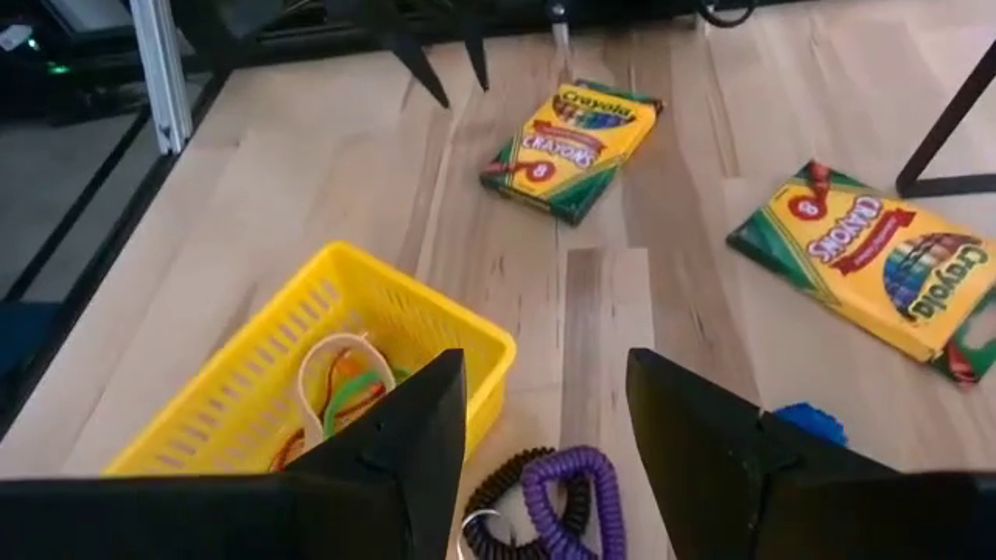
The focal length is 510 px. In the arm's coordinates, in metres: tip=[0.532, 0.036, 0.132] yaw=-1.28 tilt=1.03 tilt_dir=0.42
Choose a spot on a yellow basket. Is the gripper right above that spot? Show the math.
Yellow basket: pixel (220, 433)
Where the gripper would land: (595, 506)
Gap right in the picture ≈ -0.162 m
Gap up in the picture ≈ 0.031 m
Picture right, in the arm's axes = (cos(yaw), sin(yaw)) = (cos(-1.28), sin(-1.28)) = (0.287, -0.958)
Picture up, in the arm's axes = (-sin(yaw), cos(yaw)) = (0.958, 0.287)
Move = gap right × picture right + gap up × picture up = -0.162 × (0.287, -0.958) + 0.031 × (0.958, 0.287) = (-0.017, 0.164) m
New position = tip + move = (0.532, 0.036) + (-0.017, 0.164) = (0.515, 0.200) m
Length of the move = √((-0.017)² + 0.164²) = 0.165 m
Lined up (within 0.02 m)? 0.165 ≥ 0.02, so no
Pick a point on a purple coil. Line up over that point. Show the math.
Purple coil: pixel (579, 459)
Where the gripper would land: (595, 506)
Gap right in the picture ≈ -0.004 m
Gap up in the picture ≈ 0.016 m
Picture right, in the arm's axes = (cos(yaw), sin(yaw)) = (cos(-1.28), sin(-1.28)) = (0.287, -0.958)
Picture up, in the arm's axes = (-sin(yaw), cos(yaw)) = (0.958, 0.287)
Move = gap right × picture right + gap up × picture up = -0.004 × (0.287, -0.958) + 0.016 × (0.958, 0.287) = (0.014, 0.008) m
New position = tip + move = (0.532, 0.036) + (0.014, 0.008) = (0.546, 0.044) m
Length of the move = √(0.014² + 0.008²) = 0.016 m
Already lined up (within 0.02 m)? 0.016 < 0.02, so yes
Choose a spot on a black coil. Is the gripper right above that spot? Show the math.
Black coil: pixel (475, 534)
Where the gripper would land: (595, 506)
Gap right in the picture ≈ -0.050 m
Gap up in the picture ≈ -0.008 m
Picture right, in the arm's axes = (cos(yaw), sin(yaw)) = (cos(-1.28), sin(-1.28)) = (0.287, -0.958)
Picture up, in the arm's axes = (-sin(yaw), cos(yaw)) = (0.958, 0.287)
Move = gap right × picture right + gap up × picture up = -0.050 × (0.287, -0.958) + (-0.008) × (0.958, 0.287) = (-0.022, 0.046) m
New position = tip + move = (0.532, 0.036) + (-0.022, 0.046) = (0.510, 0.082) m
Length of the move = √((-0.022)² + 0.046²) = 0.051 m
Lined up (within 0.02 m)? 0.051 ≥ 0.02, so no
